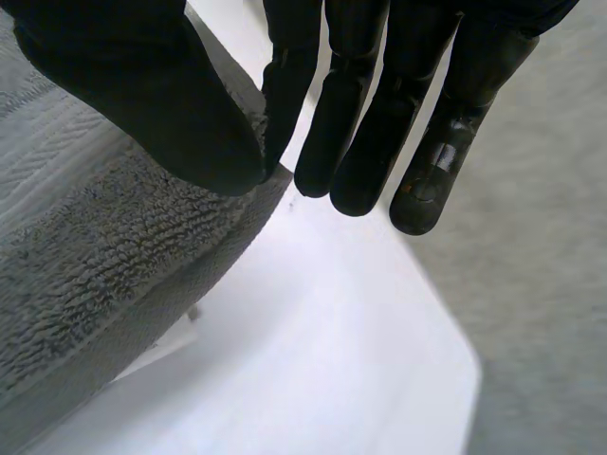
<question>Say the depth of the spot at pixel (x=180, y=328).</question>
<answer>It's about 30.0 centimeters away.</answer>
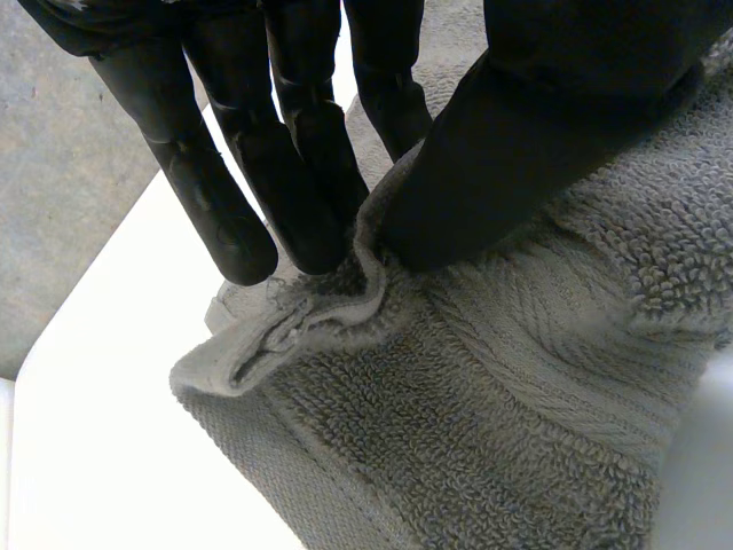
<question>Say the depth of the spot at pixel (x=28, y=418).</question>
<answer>It's about 45.4 centimeters away.</answer>
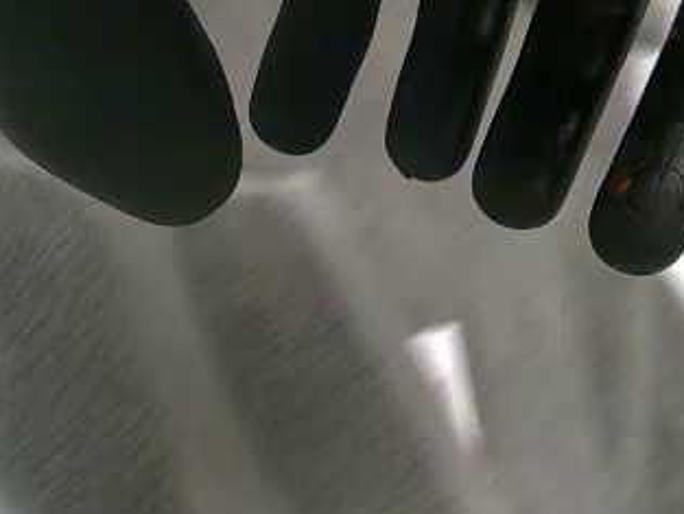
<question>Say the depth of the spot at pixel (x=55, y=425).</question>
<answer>It's about 21.3 centimeters away.</answer>
